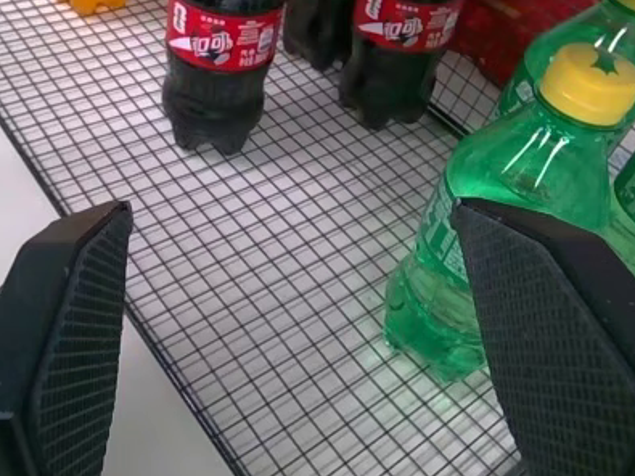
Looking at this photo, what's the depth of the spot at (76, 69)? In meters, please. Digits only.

0.401

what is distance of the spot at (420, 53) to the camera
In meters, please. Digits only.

0.380

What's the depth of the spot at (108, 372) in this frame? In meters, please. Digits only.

0.083

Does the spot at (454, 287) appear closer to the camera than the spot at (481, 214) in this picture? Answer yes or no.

no

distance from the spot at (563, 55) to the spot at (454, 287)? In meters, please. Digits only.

0.097

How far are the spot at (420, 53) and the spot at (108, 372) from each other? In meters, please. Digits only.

0.335

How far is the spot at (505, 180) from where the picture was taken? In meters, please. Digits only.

0.234

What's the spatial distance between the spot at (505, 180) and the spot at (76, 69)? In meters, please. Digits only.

0.295

